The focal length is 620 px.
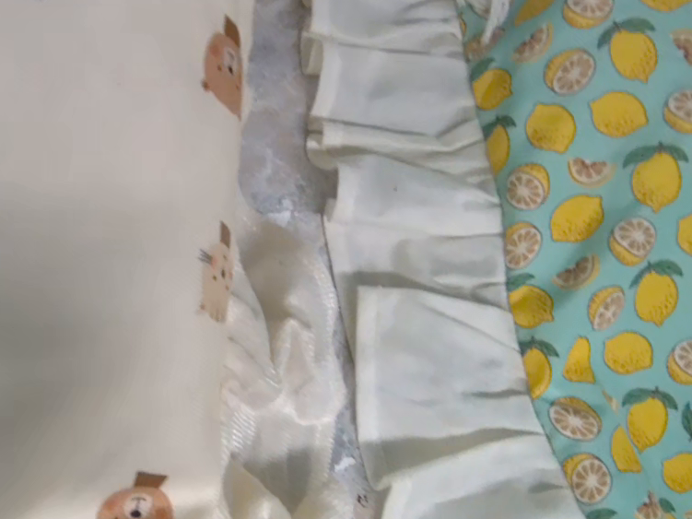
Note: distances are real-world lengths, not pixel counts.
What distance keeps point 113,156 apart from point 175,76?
1.31 inches

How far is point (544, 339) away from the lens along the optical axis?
33.3 cm

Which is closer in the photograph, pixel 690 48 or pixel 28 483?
pixel 28 483

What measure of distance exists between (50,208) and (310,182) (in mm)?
175

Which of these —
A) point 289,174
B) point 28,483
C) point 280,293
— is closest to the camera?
point 28,483

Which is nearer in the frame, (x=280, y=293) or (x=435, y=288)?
(x=280, y=293)

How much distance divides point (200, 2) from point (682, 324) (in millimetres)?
270

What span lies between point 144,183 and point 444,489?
20.0cm

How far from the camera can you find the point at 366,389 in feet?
0.97

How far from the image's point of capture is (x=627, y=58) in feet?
1.13

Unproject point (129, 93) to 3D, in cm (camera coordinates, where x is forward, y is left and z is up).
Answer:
(17.3, 6.3, 4.6)

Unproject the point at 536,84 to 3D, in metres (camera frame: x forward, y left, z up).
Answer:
(0.347, -0.085, 0.078)

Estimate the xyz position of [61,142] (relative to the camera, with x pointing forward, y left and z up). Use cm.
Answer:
(15.7, 7.7, 3.1)

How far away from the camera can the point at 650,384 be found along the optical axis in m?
0.35

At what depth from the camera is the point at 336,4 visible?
0.34m

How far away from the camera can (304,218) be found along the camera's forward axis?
309 millimetres

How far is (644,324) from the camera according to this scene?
0.34 m

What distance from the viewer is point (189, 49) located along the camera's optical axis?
0.626ft

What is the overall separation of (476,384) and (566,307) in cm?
5.5

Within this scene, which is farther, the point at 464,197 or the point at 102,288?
the point at 464,197

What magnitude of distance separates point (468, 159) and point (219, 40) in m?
0.18

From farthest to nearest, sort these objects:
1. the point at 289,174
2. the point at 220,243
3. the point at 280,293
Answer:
1. the point at 289,174
2. the point at 280,293
3. the point at 220,243

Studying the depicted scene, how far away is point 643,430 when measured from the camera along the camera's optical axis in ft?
1.13
